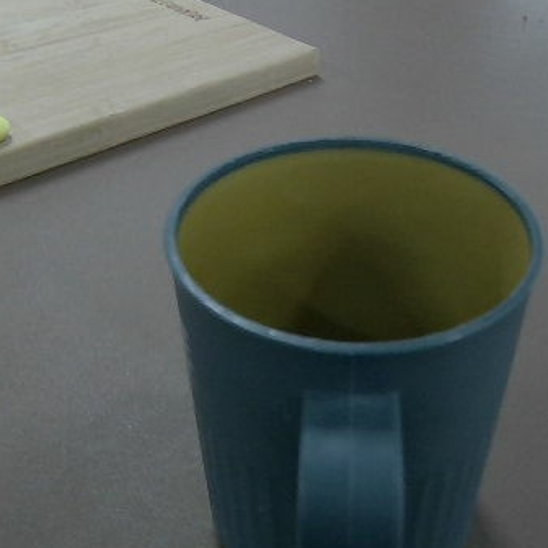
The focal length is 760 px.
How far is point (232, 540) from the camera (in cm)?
19.6
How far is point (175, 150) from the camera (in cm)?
39.0
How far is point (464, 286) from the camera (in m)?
0.199
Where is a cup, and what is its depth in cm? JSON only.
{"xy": [356, 273], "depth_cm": 21.7}
